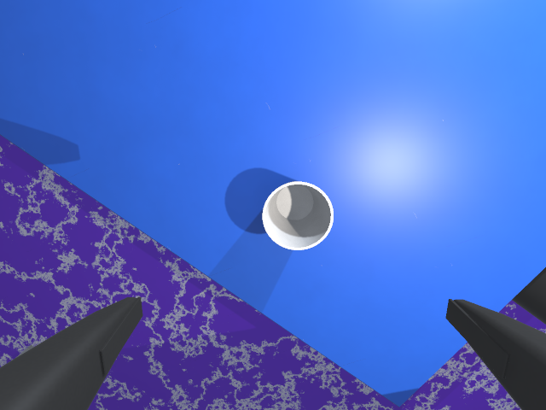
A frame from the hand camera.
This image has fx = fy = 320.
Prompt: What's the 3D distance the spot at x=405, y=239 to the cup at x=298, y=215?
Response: Straight line: 0.144 m.

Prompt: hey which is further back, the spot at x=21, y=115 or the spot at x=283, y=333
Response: Probably the spot at x=283, y=333.

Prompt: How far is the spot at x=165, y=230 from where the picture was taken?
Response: Maybe 0.431 m.

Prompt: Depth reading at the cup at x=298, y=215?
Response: The depth is 0.418 m.

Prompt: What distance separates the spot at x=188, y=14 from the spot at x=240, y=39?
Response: About 0.066 m.

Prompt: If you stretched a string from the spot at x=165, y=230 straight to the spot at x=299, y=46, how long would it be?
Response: Around 0.288 m.

